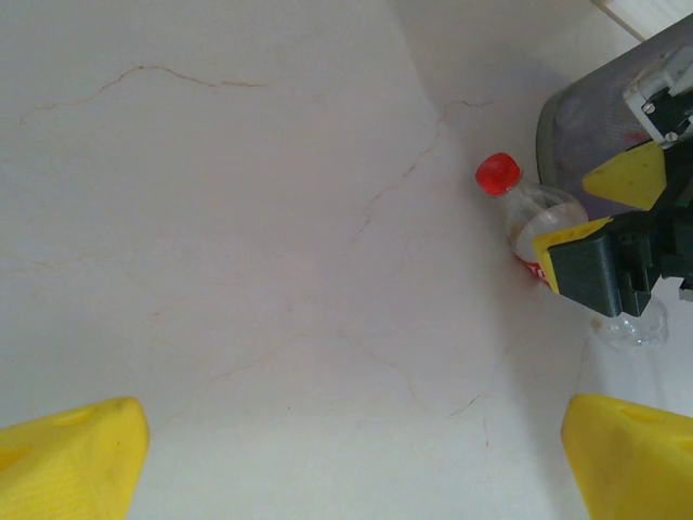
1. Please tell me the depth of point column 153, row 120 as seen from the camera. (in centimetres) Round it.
22 centimetres
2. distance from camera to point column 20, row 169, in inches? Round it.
7 inches
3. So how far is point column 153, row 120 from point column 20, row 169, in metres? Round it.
0.06 metres
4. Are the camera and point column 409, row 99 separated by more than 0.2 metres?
yes
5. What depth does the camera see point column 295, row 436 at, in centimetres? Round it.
24 centimetres
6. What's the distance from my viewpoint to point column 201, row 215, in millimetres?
227 millimetres
